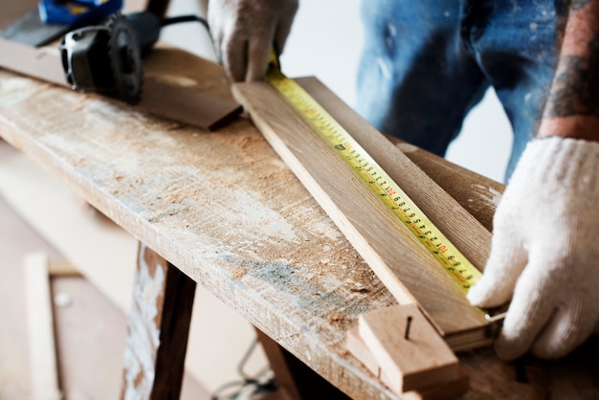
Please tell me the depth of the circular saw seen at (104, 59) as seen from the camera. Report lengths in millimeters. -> 1449 millimeters
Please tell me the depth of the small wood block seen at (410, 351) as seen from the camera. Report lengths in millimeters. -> 954 millimeters
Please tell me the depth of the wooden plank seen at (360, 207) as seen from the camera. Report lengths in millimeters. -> 1172 millimeters
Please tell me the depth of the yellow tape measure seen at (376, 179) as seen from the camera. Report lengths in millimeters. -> 1236 millimeters
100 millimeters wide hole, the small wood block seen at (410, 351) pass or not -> yes
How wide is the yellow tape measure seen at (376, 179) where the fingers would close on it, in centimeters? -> 2.8 centimeters
